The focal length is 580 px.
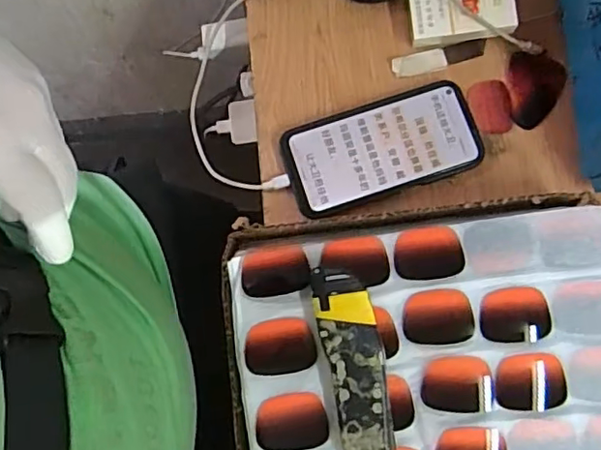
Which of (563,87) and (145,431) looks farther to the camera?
(563,87)

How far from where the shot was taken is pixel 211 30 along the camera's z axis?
1.906ft

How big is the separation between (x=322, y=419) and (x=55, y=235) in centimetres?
21.3

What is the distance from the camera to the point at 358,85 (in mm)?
521

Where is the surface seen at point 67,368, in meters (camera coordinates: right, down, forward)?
(-0.117, 0.071, 0.299)

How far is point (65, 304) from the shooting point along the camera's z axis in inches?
12.61

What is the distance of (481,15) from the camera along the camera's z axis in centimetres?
49.2

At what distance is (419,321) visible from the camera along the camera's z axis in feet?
1.34

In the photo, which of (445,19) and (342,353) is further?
(445,19)

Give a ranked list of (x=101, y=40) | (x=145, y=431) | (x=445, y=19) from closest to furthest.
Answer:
(x=145, y=431), (x=445, y=19), (x=101, y=40)

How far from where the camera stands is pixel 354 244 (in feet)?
1.36

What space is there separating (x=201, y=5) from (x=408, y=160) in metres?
0.46

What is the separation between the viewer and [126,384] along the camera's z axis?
1.090 ft

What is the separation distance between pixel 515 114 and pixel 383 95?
11.9 centimetres

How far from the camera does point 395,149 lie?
1.626 ft

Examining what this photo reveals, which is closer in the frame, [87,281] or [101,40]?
[87,281]

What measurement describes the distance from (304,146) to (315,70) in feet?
0.26

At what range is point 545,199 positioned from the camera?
17.16 inches

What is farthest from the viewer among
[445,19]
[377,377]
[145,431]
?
[445,19]

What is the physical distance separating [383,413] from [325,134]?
23.4 centimetres

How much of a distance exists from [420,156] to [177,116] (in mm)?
819

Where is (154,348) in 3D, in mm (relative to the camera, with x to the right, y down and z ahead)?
(-92, 78, 376)

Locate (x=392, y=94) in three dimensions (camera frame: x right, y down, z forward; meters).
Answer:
(0.082, -0.116, 0.511)
